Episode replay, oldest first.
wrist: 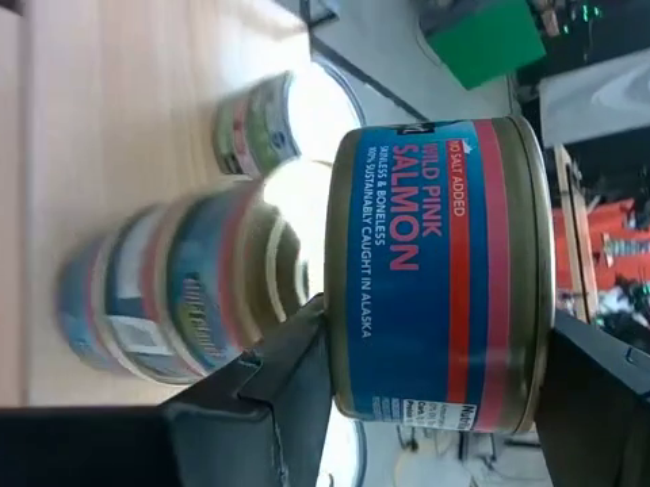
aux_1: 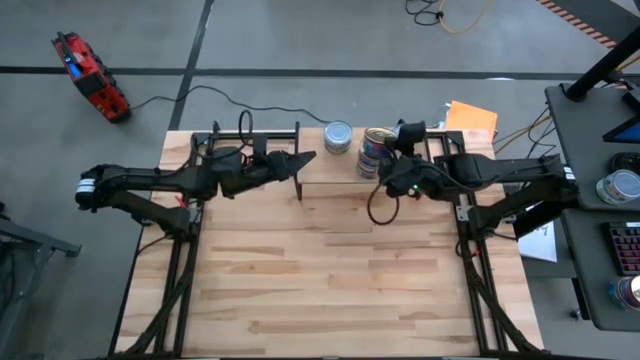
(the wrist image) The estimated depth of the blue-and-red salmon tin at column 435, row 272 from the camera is 8.6 cm.
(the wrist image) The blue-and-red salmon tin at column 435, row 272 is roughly 4.5 cm across.
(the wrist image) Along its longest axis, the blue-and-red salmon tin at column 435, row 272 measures 6.9 cm.
